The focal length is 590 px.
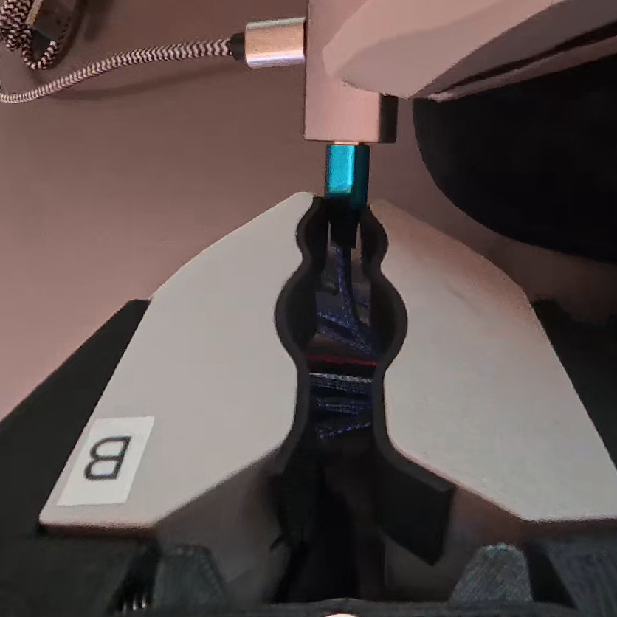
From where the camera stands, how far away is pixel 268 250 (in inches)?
4.46

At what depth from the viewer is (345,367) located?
18.1 centimetres

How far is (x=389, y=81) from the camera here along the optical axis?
0.108 meters

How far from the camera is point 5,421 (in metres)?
0.084

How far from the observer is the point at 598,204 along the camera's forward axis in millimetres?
149

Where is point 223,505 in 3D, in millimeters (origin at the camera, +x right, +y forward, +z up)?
(-9, 74, -22)

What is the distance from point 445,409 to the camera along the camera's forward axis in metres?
0.081

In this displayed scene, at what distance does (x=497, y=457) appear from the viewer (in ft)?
0.244

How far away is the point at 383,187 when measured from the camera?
0.616 ft

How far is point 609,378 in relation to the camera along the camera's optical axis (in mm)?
85
